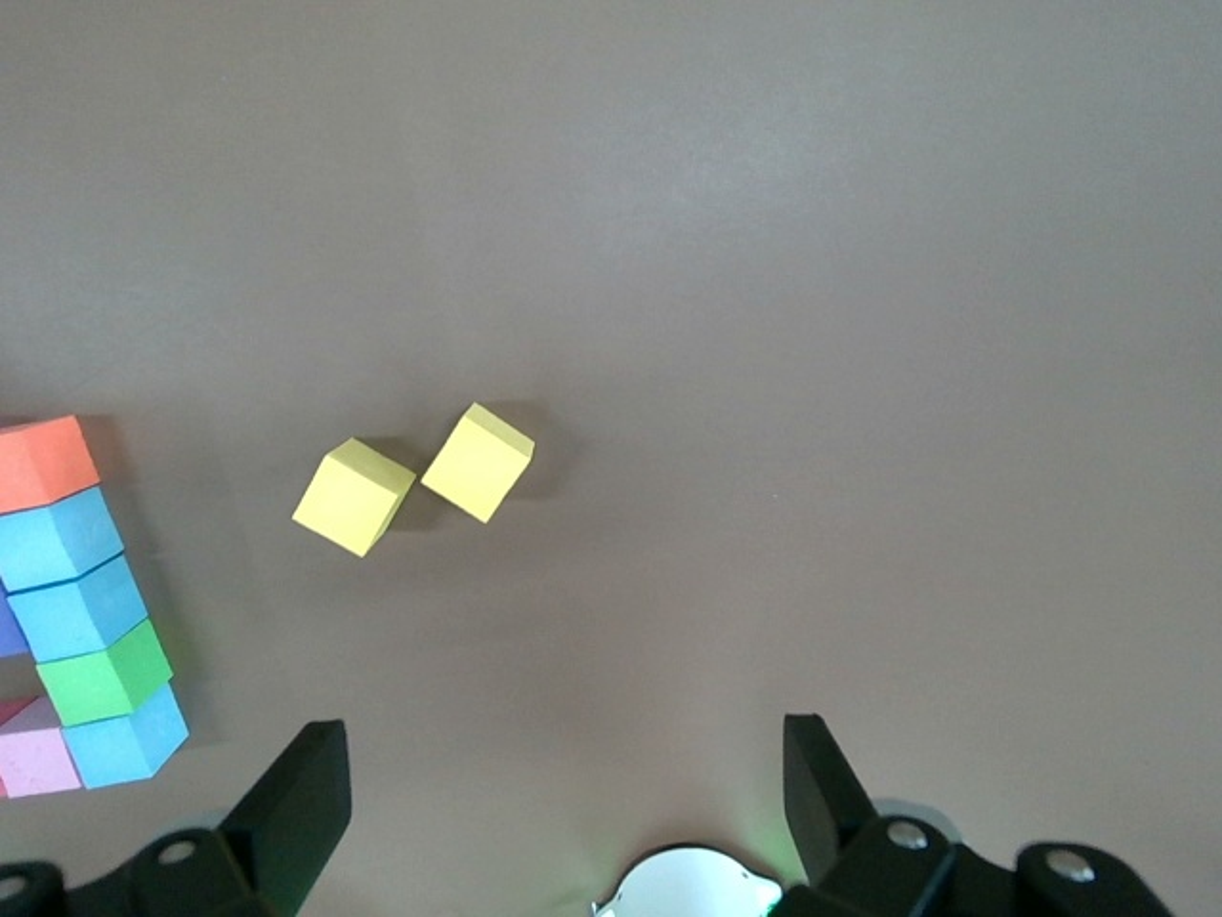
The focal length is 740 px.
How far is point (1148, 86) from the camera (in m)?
0.552
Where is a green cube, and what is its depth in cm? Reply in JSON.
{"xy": [107, 682], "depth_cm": 60.5}
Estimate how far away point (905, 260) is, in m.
0.583
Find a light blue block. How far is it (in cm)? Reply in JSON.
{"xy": [79, 616], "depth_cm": 59.0}
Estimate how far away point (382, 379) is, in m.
0.603
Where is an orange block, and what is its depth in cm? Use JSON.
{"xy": [44, 457], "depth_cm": 57.3}
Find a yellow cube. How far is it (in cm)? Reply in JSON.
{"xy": [358, 488], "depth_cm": 56.4}
